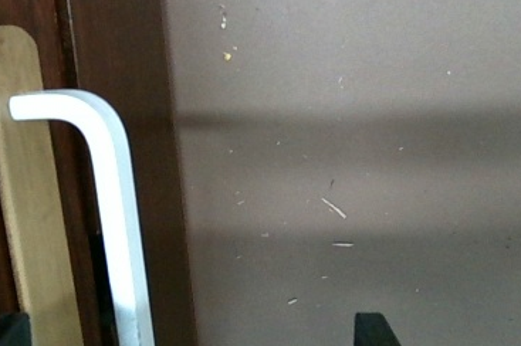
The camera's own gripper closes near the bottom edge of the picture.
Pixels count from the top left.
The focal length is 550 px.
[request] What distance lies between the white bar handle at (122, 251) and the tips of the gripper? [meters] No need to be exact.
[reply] 0.03 m
